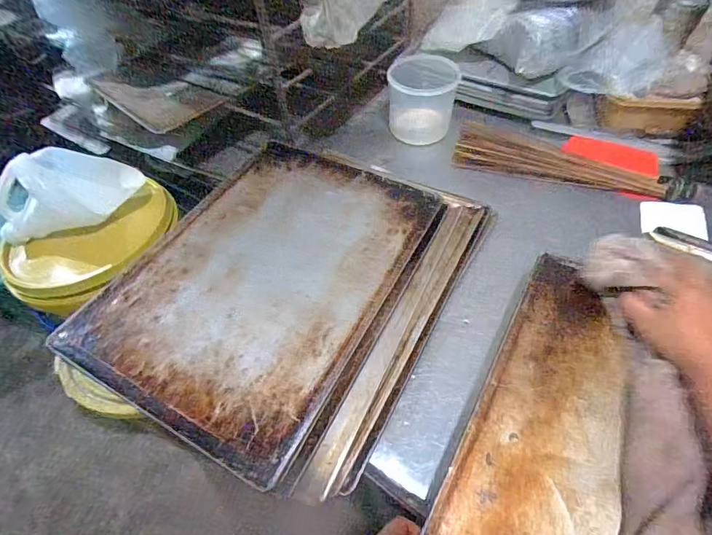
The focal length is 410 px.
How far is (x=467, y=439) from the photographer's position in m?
0.370

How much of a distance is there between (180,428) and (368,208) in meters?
0.370

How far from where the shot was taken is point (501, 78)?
0.725 metres

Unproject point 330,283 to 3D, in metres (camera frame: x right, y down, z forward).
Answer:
(-0.033, 0.020, 0.527)

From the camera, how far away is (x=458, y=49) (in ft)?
2.439

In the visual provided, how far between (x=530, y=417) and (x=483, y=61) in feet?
2.059

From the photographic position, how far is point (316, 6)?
22.53 inches

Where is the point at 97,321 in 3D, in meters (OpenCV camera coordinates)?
(-0.316, 0.066, 0.496)

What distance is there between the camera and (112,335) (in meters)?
0.484

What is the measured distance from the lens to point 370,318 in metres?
0.492

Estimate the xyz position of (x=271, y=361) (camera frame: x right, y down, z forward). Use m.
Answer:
(-0.096, 0.107, 0.463)

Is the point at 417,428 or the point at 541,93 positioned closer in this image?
the point at 417,428

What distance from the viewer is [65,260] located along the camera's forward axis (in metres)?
0.675

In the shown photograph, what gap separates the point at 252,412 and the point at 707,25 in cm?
94.2

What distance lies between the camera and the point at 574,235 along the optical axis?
60.2 centimetres

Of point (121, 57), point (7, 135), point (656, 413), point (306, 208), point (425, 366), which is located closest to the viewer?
point (656, 413)

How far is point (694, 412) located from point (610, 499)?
10.1cm

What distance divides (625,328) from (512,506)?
0.711 ft

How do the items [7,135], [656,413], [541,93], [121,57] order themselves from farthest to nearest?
[7,135], [121,57], [541,93], [656,413]

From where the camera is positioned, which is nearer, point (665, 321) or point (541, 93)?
point (665, 321)

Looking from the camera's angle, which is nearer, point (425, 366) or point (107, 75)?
point (425, 366)

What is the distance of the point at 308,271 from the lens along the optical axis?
539 millimetres

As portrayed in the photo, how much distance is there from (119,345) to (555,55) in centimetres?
77.7
